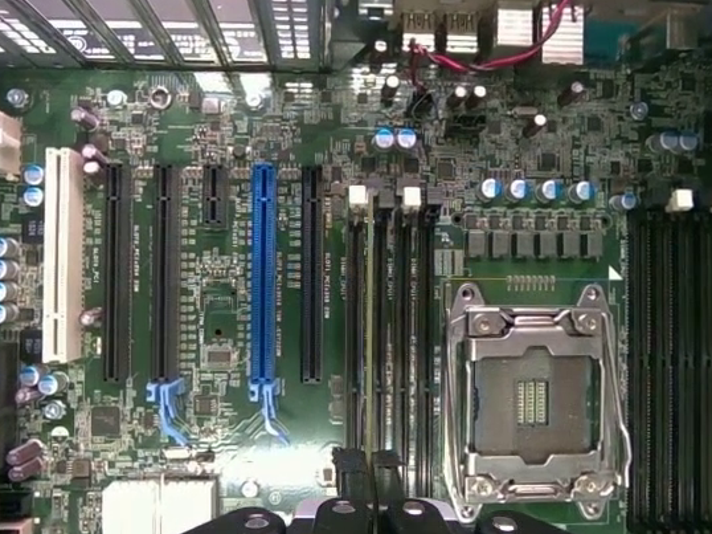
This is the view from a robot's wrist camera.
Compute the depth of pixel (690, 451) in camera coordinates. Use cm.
Around 23.2 cm

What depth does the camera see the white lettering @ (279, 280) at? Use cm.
Around 22.5 cm

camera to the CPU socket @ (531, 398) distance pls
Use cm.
Around 22.9 cm

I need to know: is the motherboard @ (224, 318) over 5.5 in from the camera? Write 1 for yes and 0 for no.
1

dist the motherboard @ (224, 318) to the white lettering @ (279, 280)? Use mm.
Around 29 mm

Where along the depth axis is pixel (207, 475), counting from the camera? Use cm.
Around 22.0 cm

